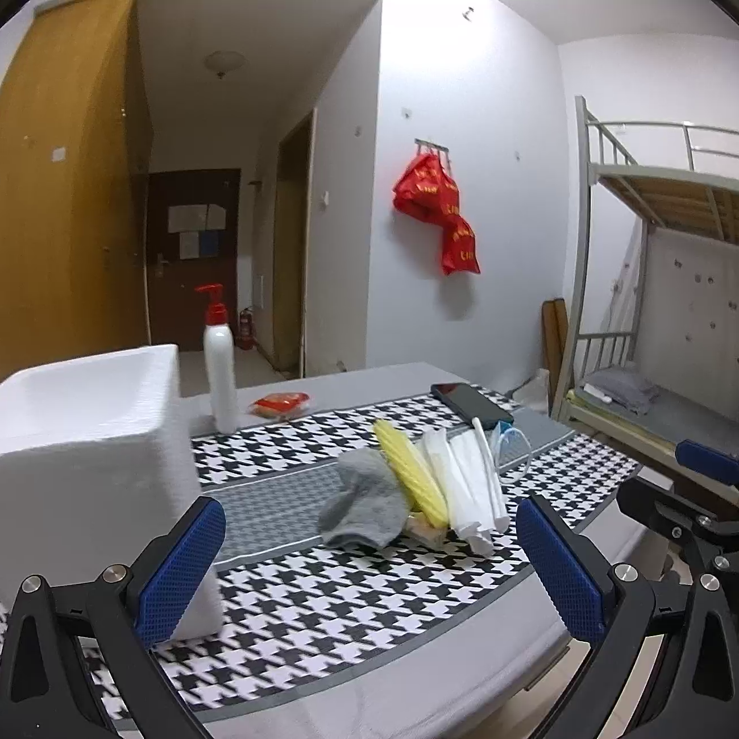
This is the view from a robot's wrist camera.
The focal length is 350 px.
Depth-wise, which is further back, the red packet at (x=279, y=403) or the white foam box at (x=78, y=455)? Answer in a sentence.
Looking at the red packet at (x=279, y=403) and the white foam box at (x=78, y=455), the one further back is the red packet.

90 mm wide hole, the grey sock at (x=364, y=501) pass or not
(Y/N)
Y.

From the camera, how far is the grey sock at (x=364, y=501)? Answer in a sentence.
The distance from the camera to the grey sock at (x=364, y=501) is 28.7 cm.

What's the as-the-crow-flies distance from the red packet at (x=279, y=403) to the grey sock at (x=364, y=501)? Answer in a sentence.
In the real scene, the red packet at (x=279, y=403) and the grey sock at (x=364, y=501) are separated by 26.5 cm, point to point.

